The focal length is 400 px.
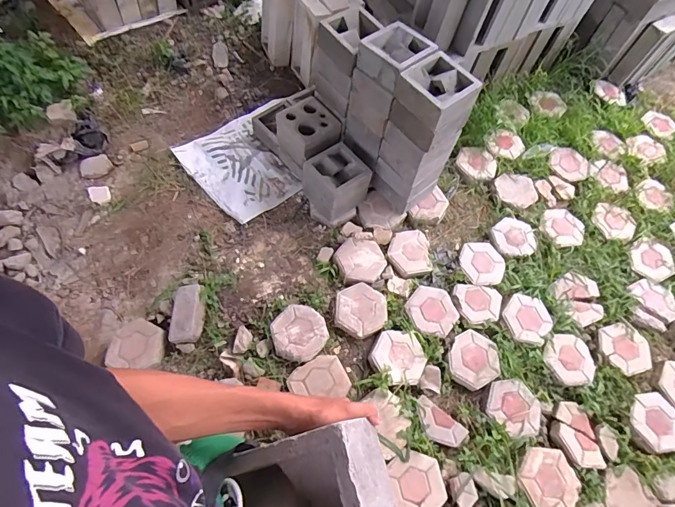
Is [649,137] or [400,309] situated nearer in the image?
[400,309]

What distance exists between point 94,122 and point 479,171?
5.719 ft

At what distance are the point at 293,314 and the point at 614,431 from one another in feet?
3.979

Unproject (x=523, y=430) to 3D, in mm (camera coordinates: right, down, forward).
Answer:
(649, 616, 1389)

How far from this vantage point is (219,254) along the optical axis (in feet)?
5.319

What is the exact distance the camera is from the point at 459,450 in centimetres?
135.6

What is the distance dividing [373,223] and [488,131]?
73.8cm

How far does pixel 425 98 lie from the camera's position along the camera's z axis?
123.5cm

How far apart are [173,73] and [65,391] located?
2.053m

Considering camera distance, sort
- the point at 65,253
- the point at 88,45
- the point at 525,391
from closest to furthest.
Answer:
the point at 525,391 → the point at 65,253 → the point at 88,45

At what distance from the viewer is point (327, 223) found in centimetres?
170.9

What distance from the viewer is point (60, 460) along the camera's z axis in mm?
225

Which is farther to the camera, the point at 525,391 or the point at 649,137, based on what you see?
the point at 649,137

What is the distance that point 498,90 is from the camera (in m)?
1.935

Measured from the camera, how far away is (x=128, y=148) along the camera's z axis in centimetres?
175.1

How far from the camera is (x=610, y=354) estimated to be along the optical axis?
4.951ft

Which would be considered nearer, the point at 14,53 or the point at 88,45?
the point at 14,53

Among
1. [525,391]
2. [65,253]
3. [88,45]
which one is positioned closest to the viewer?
[525,391]

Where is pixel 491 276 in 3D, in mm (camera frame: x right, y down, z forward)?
(639, 97, 1644)

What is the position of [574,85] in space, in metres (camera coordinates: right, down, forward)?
(1.225, -0.869, 2.038)

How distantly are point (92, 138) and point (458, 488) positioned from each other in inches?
76.97

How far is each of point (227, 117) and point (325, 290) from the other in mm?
1043

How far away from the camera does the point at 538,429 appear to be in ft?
4.577
